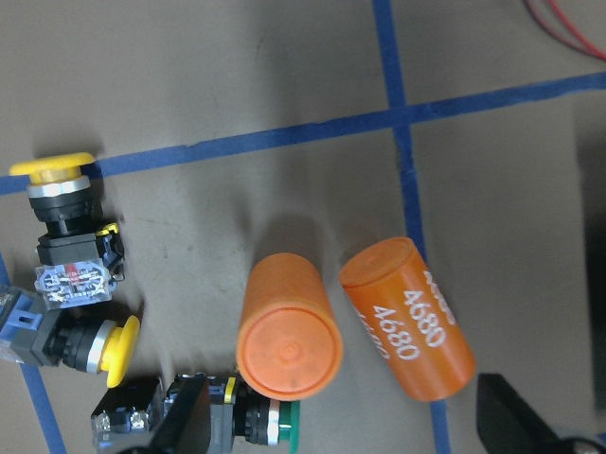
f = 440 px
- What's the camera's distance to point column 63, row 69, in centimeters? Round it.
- It's about 23 cm away.
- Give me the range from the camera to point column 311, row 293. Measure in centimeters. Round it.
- About 20 cm from the camera.
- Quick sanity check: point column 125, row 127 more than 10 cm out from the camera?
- Yes.
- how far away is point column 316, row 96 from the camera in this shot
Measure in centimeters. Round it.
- The camera is 24 cm from point column 316, row 96.
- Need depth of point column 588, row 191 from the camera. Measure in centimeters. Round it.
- About 27 cm from the camera.
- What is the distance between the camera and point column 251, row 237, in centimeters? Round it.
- About 26 cm from the camera.
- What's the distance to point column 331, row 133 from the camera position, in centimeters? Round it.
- I'd say 25 cm.
